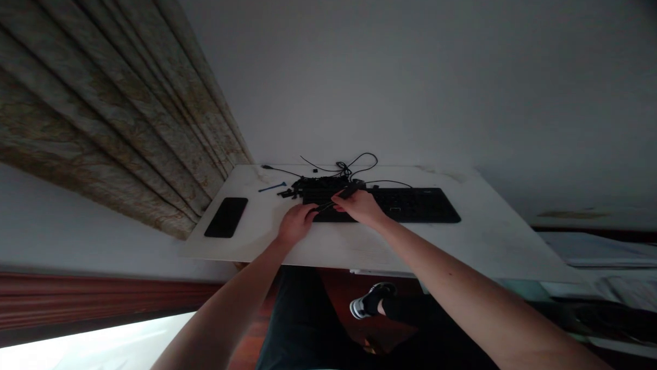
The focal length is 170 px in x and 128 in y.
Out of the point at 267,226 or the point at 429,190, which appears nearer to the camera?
the point at 267,226

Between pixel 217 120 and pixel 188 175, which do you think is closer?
pixel 188 175

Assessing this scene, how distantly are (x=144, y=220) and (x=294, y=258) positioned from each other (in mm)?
351

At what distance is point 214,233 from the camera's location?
412 millimetres

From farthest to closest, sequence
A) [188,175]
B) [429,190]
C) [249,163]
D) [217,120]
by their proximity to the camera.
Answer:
[249,163] → [429,190] → [217,120] → [188,175]

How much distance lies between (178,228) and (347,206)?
451 millimetres

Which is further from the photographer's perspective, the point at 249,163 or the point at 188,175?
the point at 249,163

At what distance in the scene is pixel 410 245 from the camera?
286mm

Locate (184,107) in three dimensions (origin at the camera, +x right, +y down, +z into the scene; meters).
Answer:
(-0.312, -0.223, 0.333)

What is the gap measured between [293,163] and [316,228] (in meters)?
0.345

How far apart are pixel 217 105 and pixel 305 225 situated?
0.464 meters

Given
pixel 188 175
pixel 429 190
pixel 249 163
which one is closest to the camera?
pixel 188 175

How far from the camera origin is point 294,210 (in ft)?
1.353

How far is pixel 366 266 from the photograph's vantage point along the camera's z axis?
409 millimetres

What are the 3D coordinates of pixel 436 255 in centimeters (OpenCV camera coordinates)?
(15.8, 14.0, 27.3)

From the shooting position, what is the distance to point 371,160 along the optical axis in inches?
25.09

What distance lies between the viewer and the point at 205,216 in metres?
0.451

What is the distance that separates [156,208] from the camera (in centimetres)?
31.2

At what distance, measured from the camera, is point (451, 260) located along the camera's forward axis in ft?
0.883

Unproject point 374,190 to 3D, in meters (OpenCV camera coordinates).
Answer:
(0.140, 0.024, 0.560)

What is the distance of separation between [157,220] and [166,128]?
277 mm

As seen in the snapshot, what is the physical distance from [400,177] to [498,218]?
0.868 feet

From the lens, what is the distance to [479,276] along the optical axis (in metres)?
0.254
